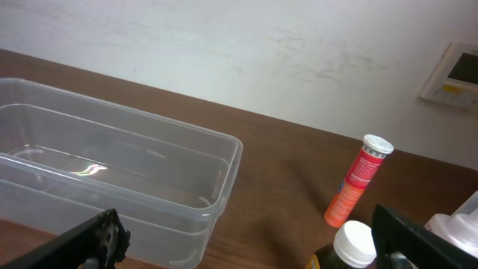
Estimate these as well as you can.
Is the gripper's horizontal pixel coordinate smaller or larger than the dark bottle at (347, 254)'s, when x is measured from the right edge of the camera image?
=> Larger
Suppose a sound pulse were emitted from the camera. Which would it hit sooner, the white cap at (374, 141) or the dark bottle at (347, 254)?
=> The dark bottle
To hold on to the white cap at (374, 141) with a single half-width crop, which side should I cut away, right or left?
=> Left
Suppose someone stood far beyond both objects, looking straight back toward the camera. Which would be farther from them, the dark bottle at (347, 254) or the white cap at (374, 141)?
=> The dark bottle
